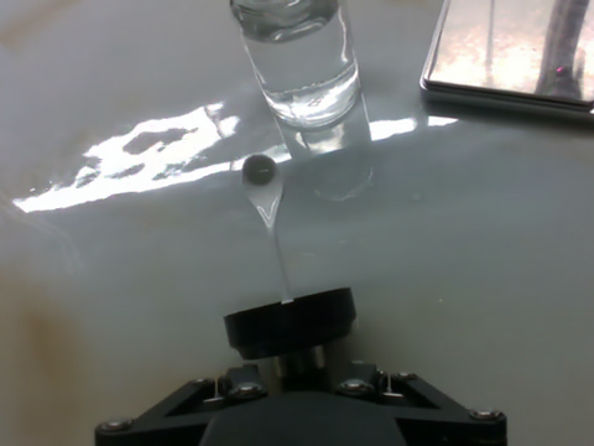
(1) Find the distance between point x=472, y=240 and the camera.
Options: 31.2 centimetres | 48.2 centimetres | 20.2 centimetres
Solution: 31.2 centimetres
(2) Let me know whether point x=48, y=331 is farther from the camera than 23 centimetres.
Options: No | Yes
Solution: Yes
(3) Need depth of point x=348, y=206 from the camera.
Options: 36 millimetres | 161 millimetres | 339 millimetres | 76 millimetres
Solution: 339 millimetres
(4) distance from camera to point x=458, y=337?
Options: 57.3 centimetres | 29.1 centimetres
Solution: 29.1 centimetres
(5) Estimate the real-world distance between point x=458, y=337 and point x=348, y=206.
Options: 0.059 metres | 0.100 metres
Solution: 0.100 metres
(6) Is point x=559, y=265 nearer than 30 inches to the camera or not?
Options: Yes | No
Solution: Yes
